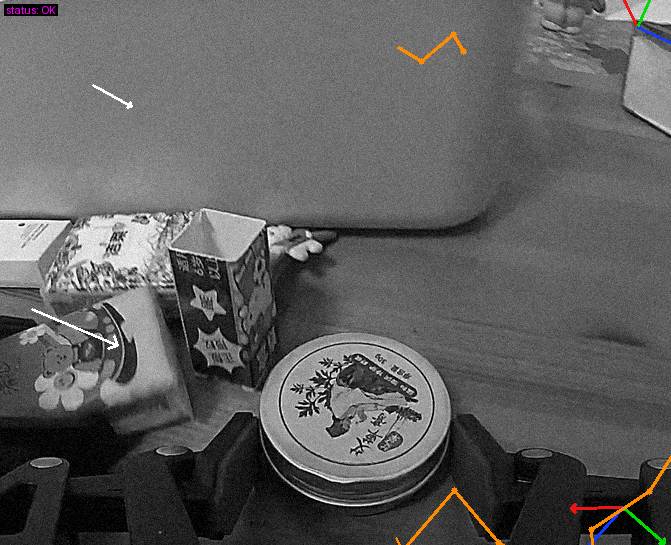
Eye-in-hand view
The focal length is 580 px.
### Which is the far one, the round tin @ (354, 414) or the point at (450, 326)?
point at (450, 326)

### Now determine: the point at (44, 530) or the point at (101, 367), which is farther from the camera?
point at (101, 367)

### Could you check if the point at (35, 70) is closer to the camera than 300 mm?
yes

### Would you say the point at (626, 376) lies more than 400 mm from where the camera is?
no

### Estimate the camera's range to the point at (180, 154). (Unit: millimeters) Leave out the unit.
213

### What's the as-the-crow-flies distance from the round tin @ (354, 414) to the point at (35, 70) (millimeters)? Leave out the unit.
171

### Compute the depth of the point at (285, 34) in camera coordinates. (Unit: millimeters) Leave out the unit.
174

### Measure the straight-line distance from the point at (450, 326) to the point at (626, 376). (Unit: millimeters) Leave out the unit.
66

